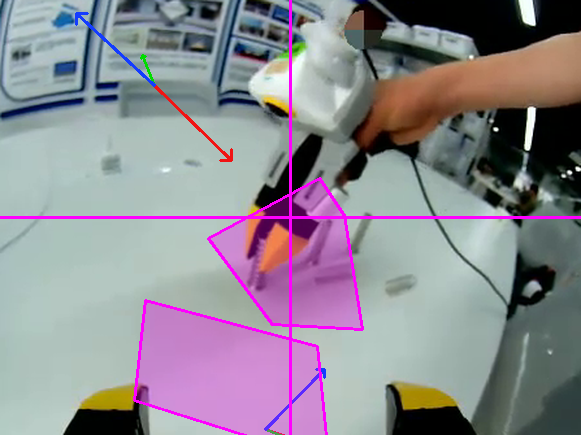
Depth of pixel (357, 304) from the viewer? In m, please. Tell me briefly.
About 0.279m.
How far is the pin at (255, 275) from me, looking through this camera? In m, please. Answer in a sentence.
I'd say 0.250m.
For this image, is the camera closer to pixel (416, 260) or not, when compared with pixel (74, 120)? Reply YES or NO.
YES
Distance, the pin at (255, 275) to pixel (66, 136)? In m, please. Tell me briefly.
Around 0.732m, point to point.
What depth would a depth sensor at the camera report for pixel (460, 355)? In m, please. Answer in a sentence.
It's 0.243m away.
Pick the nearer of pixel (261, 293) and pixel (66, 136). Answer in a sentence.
The closer one is pixel (261, 293).
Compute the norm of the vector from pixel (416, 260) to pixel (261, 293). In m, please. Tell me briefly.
Roughly 0.280m in a straight line.
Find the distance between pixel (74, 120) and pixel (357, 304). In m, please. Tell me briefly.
About 2.174m apart.
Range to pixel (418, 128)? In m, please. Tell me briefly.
Roughly 0.226m.
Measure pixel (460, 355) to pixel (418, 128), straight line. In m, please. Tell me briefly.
Looks like 0.245m.
